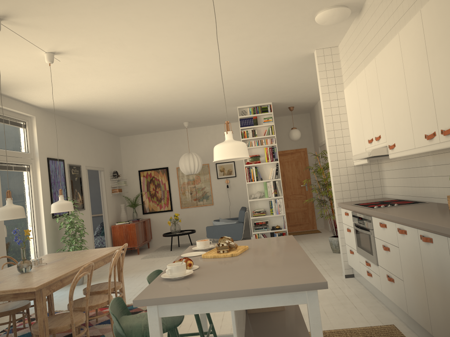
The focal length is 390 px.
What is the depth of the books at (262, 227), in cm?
794.4
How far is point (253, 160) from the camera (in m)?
7.999
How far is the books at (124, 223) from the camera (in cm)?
884.4
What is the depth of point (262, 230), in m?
7.934
